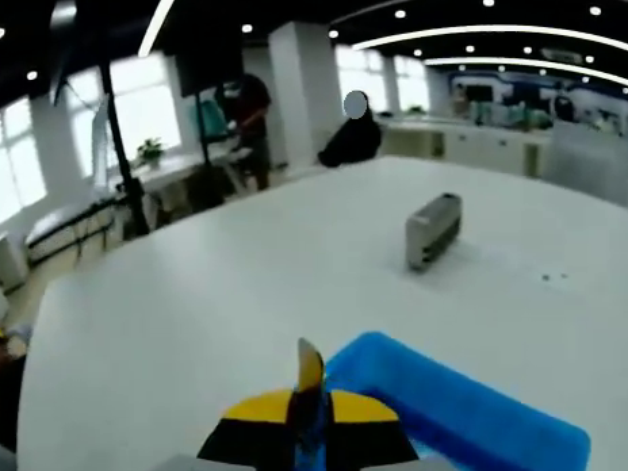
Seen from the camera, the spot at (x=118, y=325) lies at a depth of 0.291 m.
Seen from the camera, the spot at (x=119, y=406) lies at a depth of 0.179 m.
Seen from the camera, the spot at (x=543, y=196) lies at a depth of 0.521 m.
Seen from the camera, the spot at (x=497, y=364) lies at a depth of 0.186 m.
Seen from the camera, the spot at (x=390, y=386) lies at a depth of 0.172 m.
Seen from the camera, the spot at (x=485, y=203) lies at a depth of 0.514 m.
